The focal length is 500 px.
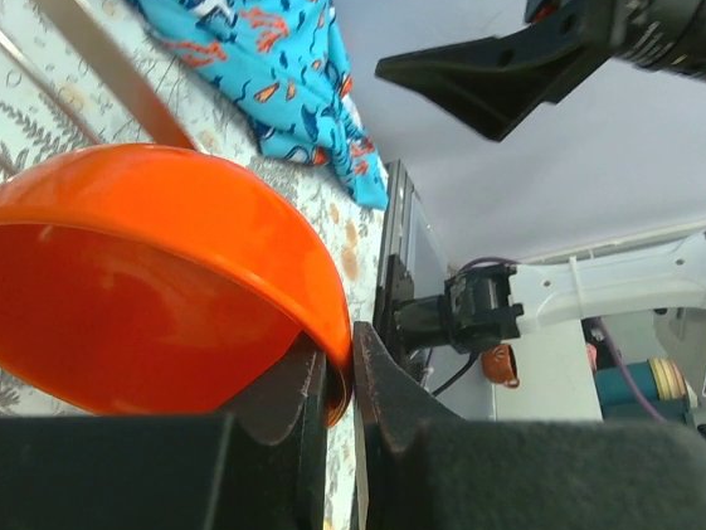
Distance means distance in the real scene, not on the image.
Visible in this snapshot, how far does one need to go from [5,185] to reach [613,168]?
0.808 metres

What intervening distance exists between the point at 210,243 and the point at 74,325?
0.301 ft

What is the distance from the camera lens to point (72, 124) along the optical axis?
255mm

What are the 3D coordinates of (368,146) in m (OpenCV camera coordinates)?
(0.018, -0.143, 0.599)

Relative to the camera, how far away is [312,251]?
12.3cm

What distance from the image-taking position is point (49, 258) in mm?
145

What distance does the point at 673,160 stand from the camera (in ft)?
2.388

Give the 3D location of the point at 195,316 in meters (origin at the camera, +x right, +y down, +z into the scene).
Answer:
(-0.056, 0.018, 0.173)

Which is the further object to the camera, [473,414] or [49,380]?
[473,414]

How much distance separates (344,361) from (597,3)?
17.1cm

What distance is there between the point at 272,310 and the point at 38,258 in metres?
0.072

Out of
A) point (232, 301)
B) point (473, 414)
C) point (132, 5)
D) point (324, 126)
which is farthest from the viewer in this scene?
point (473, 414)

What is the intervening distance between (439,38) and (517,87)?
17.41 inches

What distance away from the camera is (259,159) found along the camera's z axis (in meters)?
0.414

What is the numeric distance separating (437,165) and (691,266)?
39.9 cm

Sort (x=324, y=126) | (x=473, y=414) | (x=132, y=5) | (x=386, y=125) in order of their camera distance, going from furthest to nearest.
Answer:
1. (x=473, y=414)
2. (x=386, y=125)
3. (x=324, y=126)
4. (x=132, y=5)

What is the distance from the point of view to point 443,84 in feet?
0.860

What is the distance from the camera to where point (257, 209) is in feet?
0.367

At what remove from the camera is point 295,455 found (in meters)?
0.068

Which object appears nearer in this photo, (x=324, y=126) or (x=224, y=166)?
(x=224, y=166)

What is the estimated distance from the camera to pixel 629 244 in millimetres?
853

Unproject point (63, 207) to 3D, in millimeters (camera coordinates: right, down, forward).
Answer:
(-53, -11, 89)

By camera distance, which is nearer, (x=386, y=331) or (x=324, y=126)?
(x=324, y=126)
